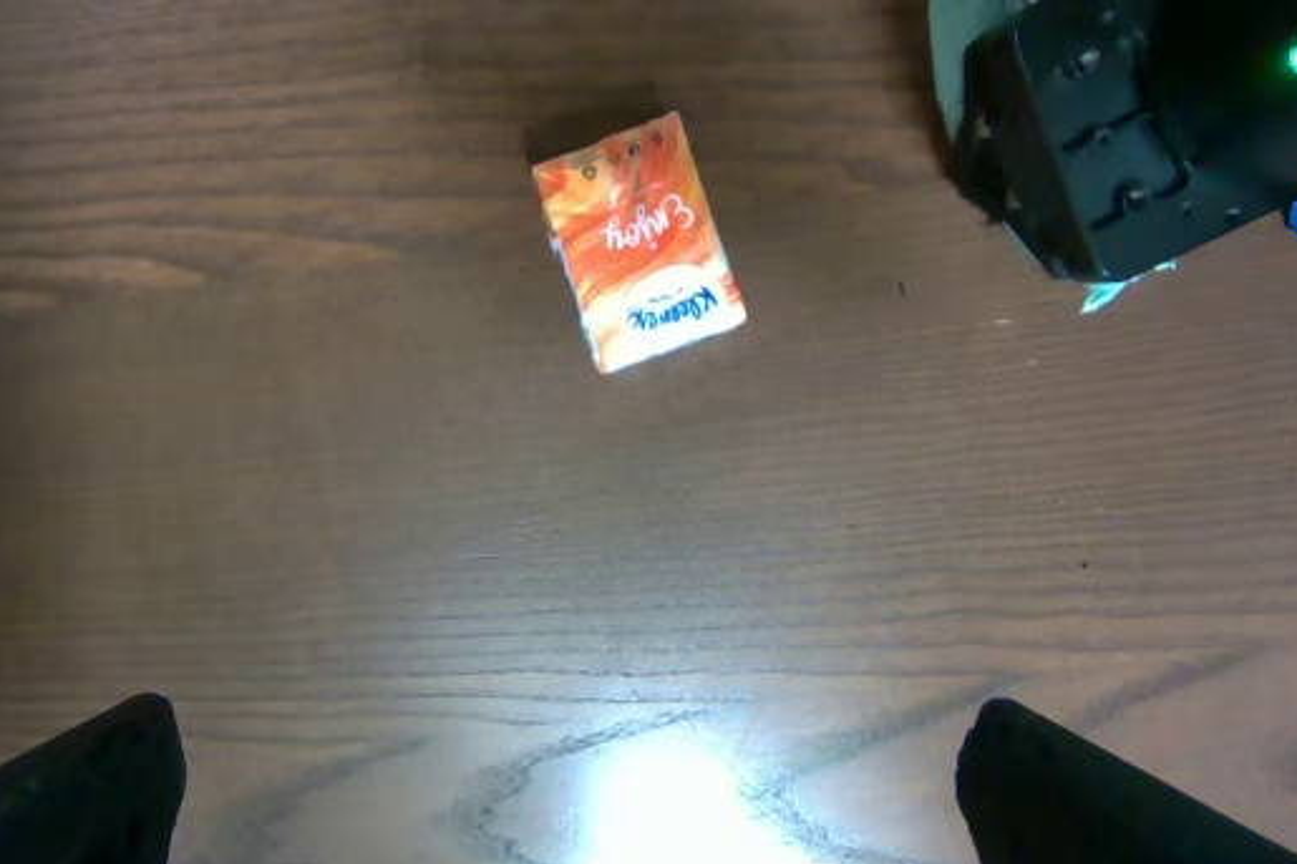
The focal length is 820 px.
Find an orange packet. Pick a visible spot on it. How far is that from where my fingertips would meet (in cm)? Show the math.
Where the fingertips would meet: pixel (557, 746), depth: about 9.5 cm
Orange packet: pixel (635, 238), depth: about 27.1 cm
Ahead = object depth - fingertip depth = 27.1 - 9.5 = 17.6 cm
Right of the fingertips: about 2.4 cm
Down from the fingertips: about -10.6 cm
Straight-line distance = sqrt(ahead^2 + right^2 + down^2) = sqrt(17.6^2 + 2.4^2 + (-10.6)^2) = 20.7 cm
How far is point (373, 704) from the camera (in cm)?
31.2
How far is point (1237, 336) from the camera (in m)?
0.290
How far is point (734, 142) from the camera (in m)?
0.299
